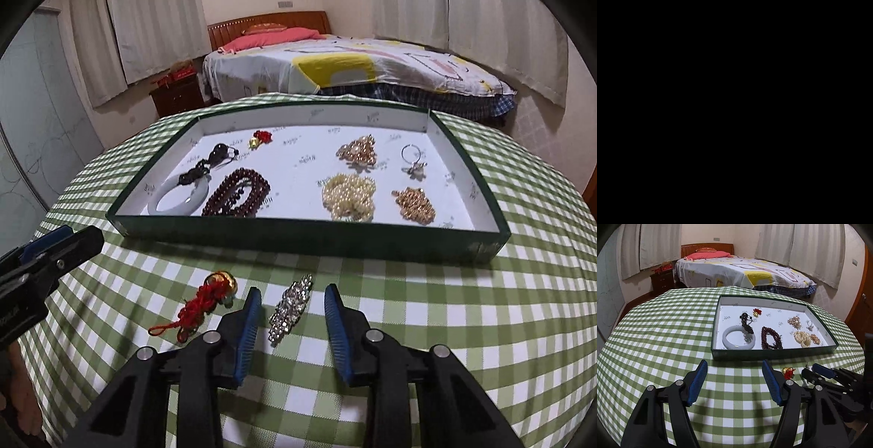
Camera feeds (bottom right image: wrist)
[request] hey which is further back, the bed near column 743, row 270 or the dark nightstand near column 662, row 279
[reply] dark nightstand
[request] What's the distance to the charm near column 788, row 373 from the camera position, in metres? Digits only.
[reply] 0.162
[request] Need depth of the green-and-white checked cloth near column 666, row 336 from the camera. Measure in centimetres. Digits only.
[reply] 21.8
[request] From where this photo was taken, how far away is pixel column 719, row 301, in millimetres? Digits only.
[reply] 294
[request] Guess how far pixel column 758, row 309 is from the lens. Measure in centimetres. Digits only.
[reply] 30.4
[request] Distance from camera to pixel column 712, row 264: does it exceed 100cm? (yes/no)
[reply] no
